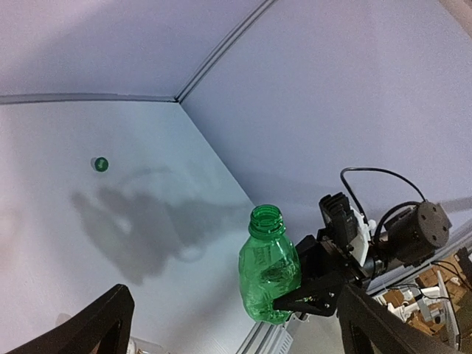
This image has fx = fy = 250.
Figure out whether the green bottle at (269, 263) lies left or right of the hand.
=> Right, as far as I can tell.
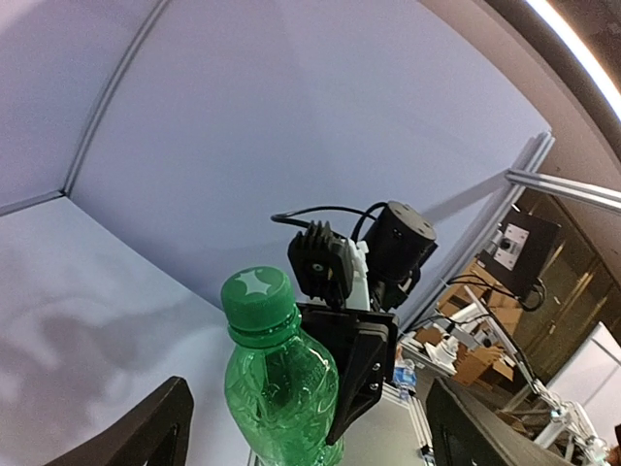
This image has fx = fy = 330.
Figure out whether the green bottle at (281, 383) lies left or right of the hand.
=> Left, as far as I can tell.
